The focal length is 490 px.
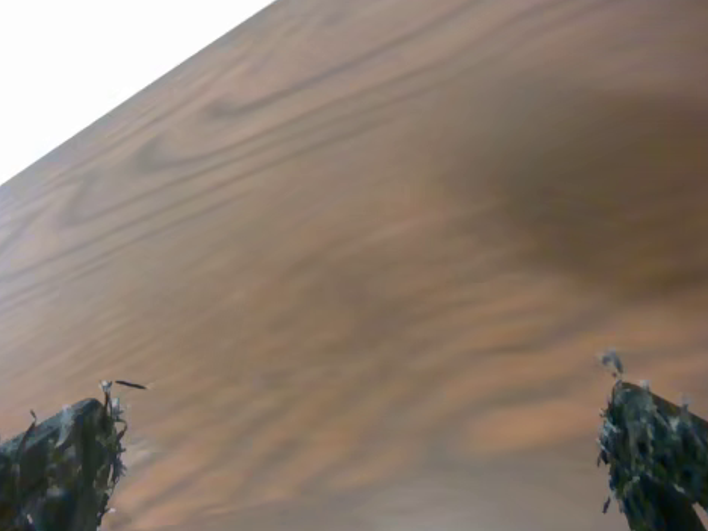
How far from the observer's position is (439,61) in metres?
0.291

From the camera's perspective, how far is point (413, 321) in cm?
25.2

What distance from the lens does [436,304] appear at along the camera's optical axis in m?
0.249

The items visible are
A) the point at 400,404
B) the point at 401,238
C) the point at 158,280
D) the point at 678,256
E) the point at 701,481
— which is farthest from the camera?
the point at 158,280

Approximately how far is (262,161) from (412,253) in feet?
0.443

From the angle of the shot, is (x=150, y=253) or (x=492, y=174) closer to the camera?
(x=492, y=174)

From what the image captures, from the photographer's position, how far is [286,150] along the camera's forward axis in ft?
1.077

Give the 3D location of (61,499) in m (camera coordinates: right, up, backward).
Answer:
(-0.048, -0.039, -0.080)

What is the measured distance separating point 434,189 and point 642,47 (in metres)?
0.120

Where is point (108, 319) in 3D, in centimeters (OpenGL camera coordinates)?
(-18.5, -4.1, -36.4)

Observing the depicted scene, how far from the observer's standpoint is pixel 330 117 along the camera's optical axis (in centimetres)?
31.9

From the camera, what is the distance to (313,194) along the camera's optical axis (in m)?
0.306

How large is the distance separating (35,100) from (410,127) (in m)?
0.346

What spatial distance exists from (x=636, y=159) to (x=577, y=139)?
28 mm

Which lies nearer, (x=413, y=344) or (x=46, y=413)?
(x=413, y=344)

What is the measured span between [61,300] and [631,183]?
1.352 feet

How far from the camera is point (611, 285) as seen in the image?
0.215 meters

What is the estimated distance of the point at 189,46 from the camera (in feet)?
1.324

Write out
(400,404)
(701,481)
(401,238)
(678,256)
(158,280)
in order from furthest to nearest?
(158,280) → (401,238) → (400,404) → (678,256) → (701,481)

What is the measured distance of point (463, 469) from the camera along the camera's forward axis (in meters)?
0.222

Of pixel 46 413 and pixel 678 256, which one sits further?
pixel 46 413

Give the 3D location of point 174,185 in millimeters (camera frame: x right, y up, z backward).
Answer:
(-137, 61, -373)

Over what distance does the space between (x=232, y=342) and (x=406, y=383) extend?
11.7 cm
